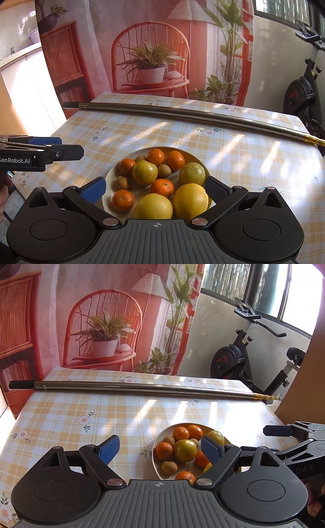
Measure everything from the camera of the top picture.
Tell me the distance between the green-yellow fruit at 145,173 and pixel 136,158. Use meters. 0.055 metres
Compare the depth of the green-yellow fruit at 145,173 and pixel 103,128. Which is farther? Pixel 103,128
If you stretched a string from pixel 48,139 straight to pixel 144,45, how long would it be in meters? 0.630 metres
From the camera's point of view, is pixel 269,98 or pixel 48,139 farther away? Pixel 269,98
